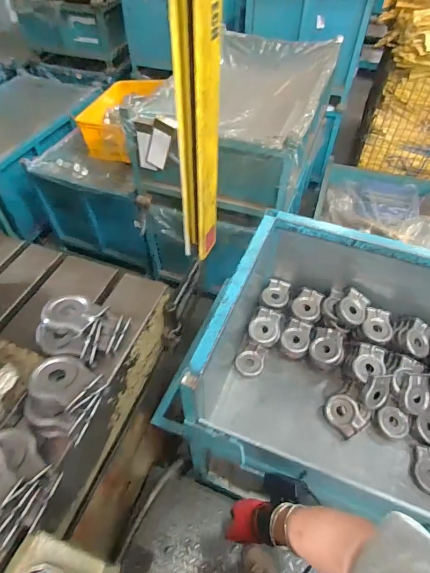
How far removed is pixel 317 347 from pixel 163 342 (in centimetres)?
49.7

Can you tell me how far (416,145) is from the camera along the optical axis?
7.621 ft

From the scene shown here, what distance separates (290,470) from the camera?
2.753 feet

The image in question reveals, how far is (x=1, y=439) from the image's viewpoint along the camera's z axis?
52.8cm

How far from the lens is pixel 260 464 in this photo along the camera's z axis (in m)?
0.852

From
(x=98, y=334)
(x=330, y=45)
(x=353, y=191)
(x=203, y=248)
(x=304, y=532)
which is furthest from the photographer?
(x=353, y=191)

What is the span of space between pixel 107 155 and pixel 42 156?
1.185 ft

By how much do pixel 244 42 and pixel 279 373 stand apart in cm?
189.6

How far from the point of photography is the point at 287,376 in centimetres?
114.4

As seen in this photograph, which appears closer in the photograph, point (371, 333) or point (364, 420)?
point (364, 420)

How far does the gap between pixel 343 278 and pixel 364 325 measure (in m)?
0.182

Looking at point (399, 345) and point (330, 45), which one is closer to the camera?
point (399, 345)

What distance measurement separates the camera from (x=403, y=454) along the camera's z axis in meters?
0.958

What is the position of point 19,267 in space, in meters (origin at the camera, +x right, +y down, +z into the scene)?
(-0.495, -0.046, 0.877)

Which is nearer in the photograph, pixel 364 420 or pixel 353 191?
pixel 364 420

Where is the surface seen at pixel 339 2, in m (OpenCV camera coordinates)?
(0.687, -1.568, 1.957)

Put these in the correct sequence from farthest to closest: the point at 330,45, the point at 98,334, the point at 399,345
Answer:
the point at 330,45, the point at 399,345, the point at 98,334

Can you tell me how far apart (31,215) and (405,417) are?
225.2cm

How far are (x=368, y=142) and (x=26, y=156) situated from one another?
2196 mm

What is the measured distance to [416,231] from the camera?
1.939m

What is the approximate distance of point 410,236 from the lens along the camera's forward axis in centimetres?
194.6

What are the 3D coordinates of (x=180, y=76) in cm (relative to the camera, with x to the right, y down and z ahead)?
(-5.1, -31.4, 52.7)

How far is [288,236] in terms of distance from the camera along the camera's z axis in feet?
4.172
